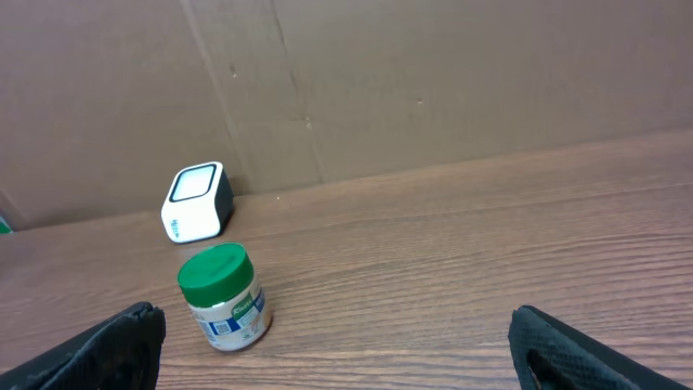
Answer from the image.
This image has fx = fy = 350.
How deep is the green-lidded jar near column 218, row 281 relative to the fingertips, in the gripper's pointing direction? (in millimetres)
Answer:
171 mm in the pointing direction.
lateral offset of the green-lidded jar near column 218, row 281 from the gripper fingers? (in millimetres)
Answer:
109 mm left, approximately.
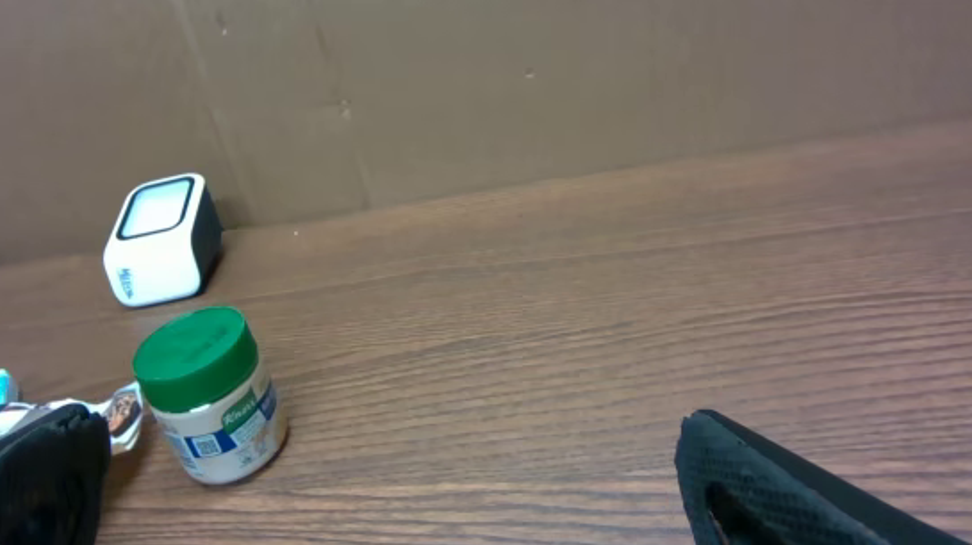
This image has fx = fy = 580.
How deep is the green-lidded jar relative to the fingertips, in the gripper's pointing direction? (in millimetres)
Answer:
171 mm in the pointing direction.
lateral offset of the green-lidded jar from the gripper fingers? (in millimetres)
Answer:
107 mm left, approximately.
